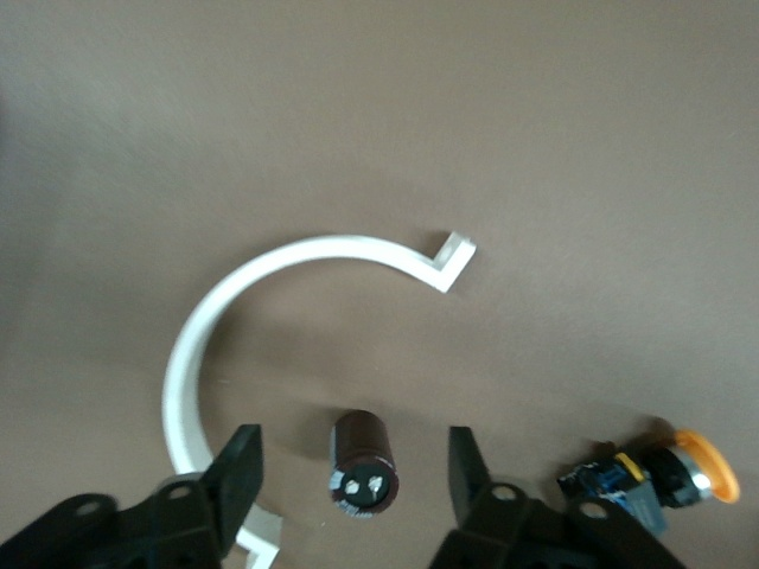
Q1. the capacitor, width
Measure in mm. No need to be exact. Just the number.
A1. 28

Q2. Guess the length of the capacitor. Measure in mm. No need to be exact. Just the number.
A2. 51

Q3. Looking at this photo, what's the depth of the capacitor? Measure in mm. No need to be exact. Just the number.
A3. 193

